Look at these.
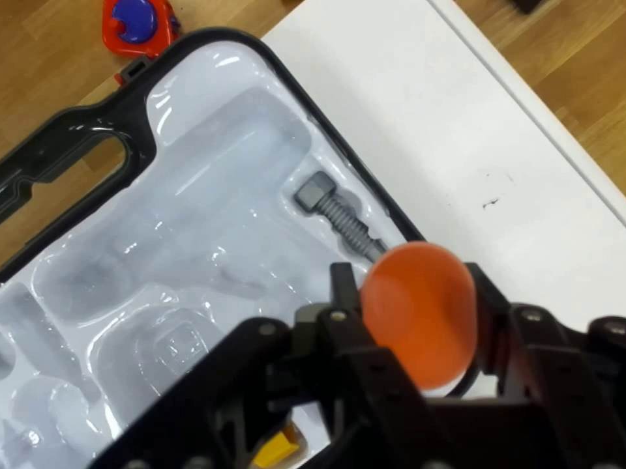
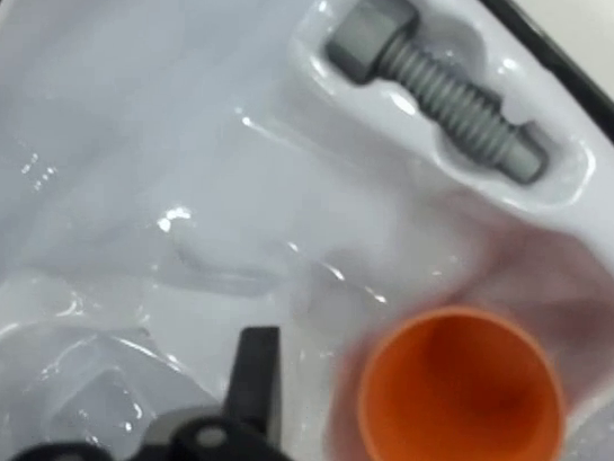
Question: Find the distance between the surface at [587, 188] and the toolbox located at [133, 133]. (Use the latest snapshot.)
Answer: 11.4 cm.

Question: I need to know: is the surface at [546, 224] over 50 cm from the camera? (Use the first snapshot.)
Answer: No.

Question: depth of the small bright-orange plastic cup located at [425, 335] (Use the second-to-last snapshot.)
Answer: 15.1 cm.

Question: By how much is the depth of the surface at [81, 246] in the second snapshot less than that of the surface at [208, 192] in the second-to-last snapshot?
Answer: 5.2 cm.

